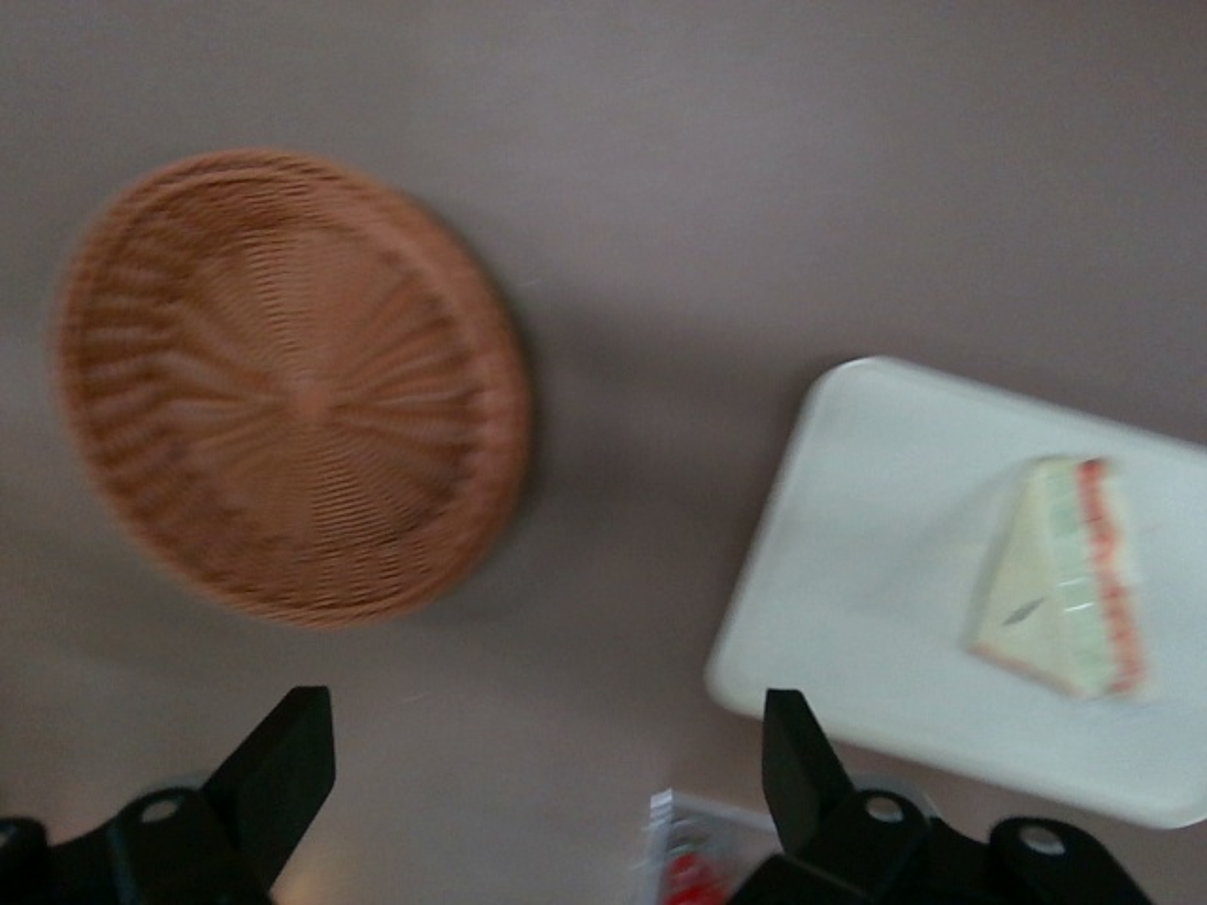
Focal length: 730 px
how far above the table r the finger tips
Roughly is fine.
13 inches
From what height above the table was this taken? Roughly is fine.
18 inches
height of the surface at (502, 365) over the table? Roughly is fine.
2 inches
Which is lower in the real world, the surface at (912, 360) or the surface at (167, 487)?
the surface at (912, 360)
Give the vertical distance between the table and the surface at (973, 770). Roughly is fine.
0 inches
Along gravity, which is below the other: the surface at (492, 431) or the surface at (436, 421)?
the surface at (436, 421)
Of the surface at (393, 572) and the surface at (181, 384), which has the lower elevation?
the surface at (181, 384)
